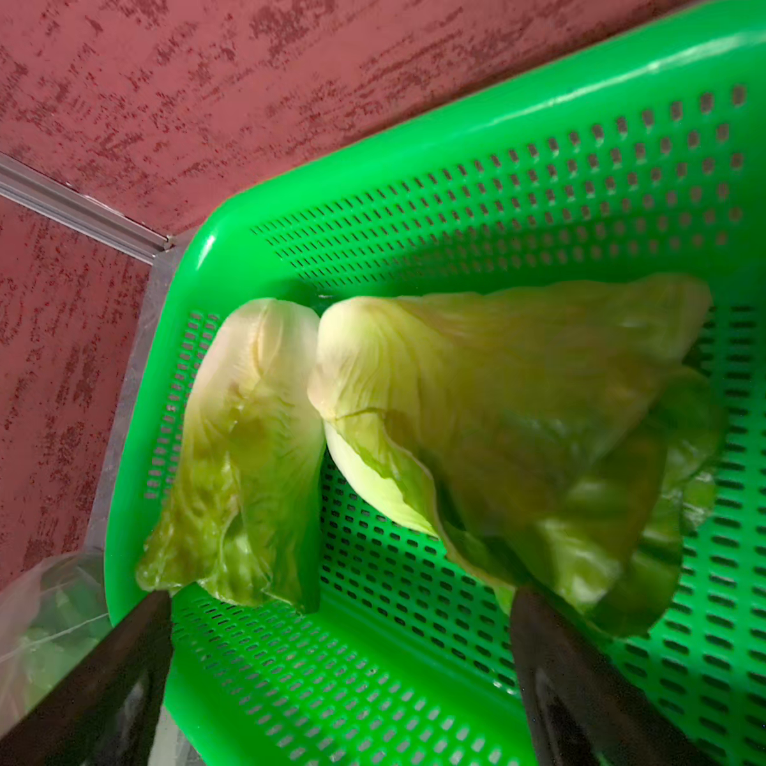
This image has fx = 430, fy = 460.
From the gripper's perspective, how far above or below its aim is the green basket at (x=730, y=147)?
a) down: 8.7 centimeters b) up: 8.7 centimeters
Answer:
b
What is the forward (approach-axis) distance from the jaw tips to the cabbage at (x=236, y=533)?
a) 4.6 centimeters b) 2.5 centimeters c) 8.3 centimeters
Answer:
c
What advance is still needed to bring the fingertips level with the green basket?
a) 19.6 centimeters b) 9.3 centimeters
Answer:
b
